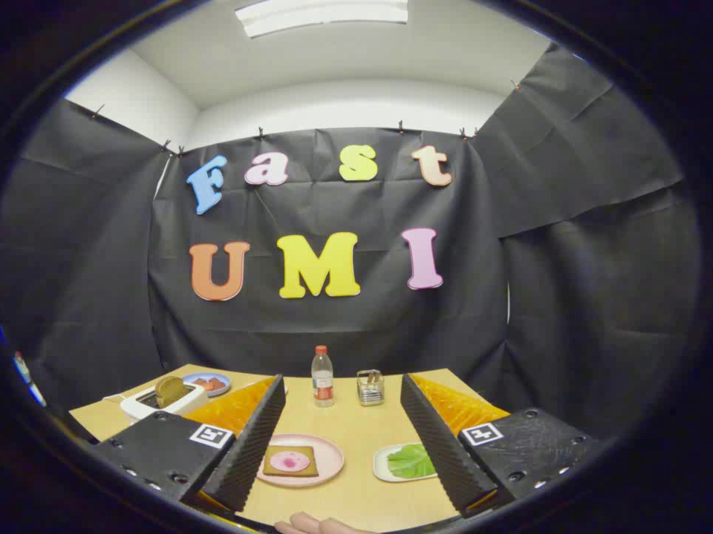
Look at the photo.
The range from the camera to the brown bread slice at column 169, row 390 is 29.5 centimeters.
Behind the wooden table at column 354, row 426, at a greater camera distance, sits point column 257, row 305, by 50.7 centimeters.
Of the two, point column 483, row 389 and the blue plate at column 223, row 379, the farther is point column 483, row 389.
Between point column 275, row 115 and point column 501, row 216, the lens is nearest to point column 501, row 216.
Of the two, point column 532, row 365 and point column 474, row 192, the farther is point column 474, row 192.
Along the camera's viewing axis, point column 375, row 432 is 46.5 centimeters out.
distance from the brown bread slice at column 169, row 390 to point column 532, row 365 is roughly 126.7 centimeters
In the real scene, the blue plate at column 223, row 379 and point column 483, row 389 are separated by 121.6 centimeters, point to point.
